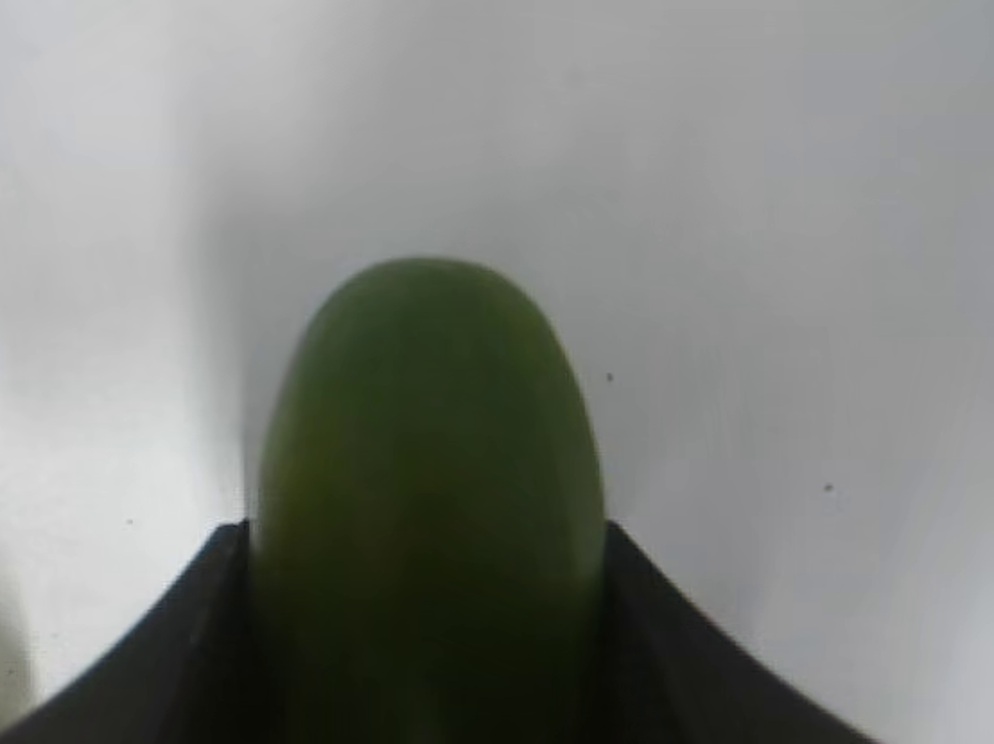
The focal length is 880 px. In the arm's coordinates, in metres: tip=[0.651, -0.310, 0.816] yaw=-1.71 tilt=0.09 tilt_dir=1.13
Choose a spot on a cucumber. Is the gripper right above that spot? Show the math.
Cucumber: pixel (420, 536)
Where the gripper would land: (415, 582)
Gap right in the image ~ 0.003 m
Gap up in the image ~ 0.025 m
Image right, in the arm's axes = (cos(yaw), sin(yaw)) = (cos(-1.71), sin(-1.71)) = (-0.139, -0.990)
Image up, in the arm's axes = (-sin(yaw), cos(yaw)) = (0.990, -0.139)
Move = gap right * image right + gap up * image up = 0.003 * (-0.139, -0.990) + 0.025 * (0.990, -0.139) = (0.024, -0.006) m
Goal = tip + move = (0.651, -0.310) + (0.024, -0.006) = (0.675, -0.316) m
Distance to move = sqrt(0.024**2 + (-0.006)**2) = 0.025 m
Lined up (within 0.02 m)? 0.025 >= 0.02, so no
